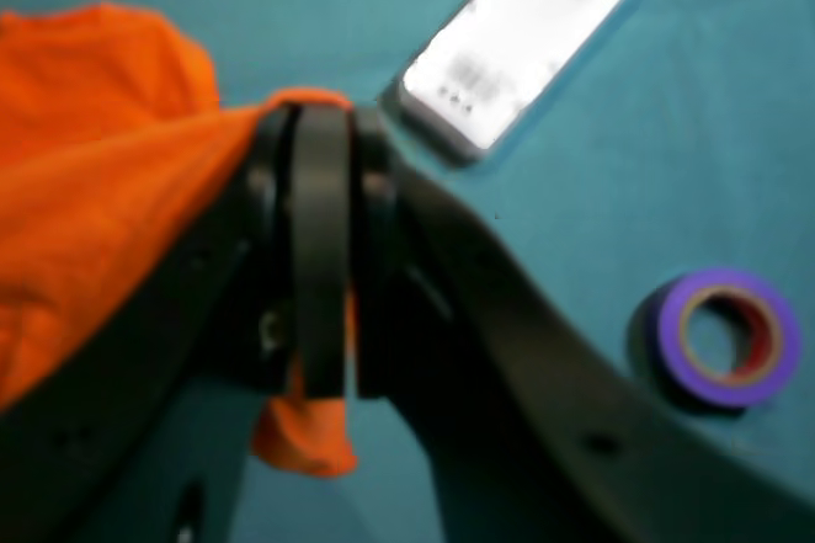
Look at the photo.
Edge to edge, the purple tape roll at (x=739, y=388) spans 5.5 centimetres.
